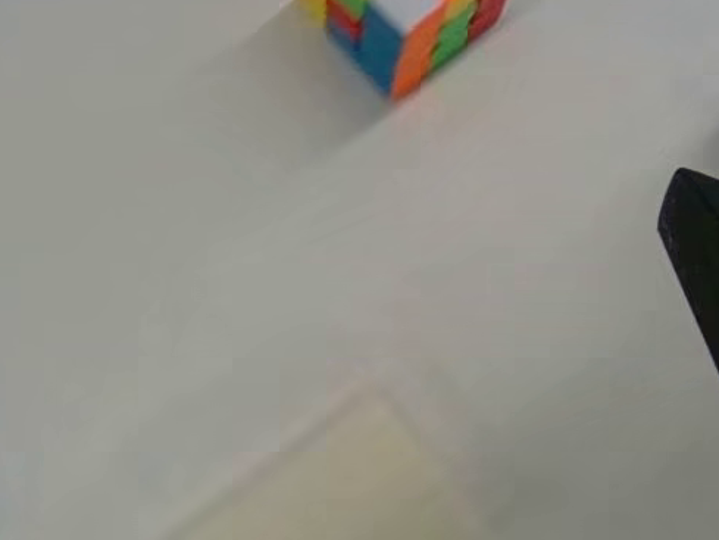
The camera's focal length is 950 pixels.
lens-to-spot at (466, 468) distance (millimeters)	328
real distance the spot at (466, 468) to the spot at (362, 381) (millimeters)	45
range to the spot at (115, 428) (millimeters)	326
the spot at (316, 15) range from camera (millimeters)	354
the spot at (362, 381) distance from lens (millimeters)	333
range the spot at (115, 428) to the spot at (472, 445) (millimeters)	123
